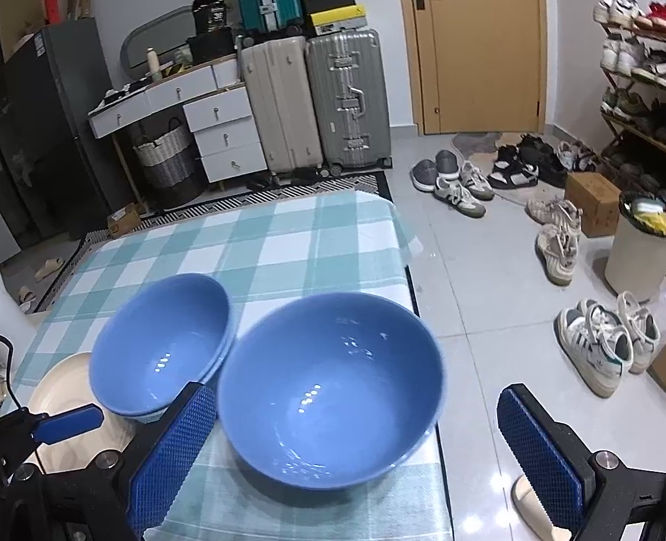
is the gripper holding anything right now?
no, its jaws are open and there's nothing gripped between them.

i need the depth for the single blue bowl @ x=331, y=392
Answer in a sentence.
I'd estimate 0.3 m.

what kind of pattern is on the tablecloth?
it has a teal and white checkered pattern.

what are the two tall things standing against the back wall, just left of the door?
they're two upright hard-shell suitcases.

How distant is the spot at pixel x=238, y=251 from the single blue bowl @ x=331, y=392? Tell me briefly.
Looks like 0.4 m.

